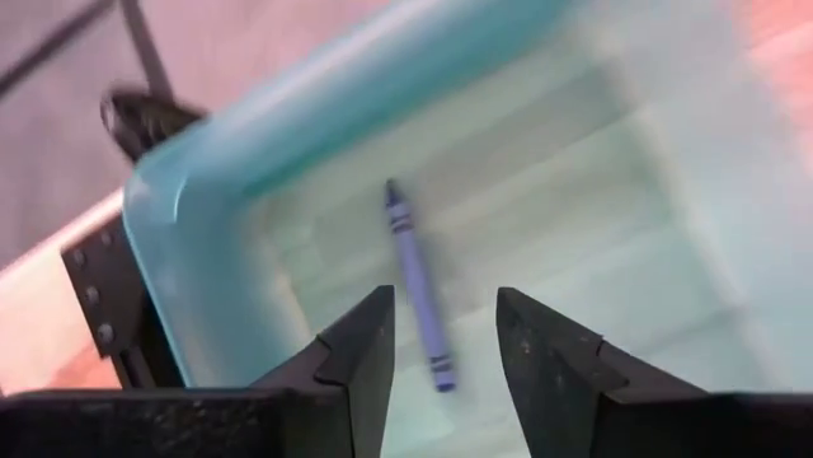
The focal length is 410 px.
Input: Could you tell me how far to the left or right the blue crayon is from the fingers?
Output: 0.7 cm to the left
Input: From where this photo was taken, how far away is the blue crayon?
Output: 17.6 cm
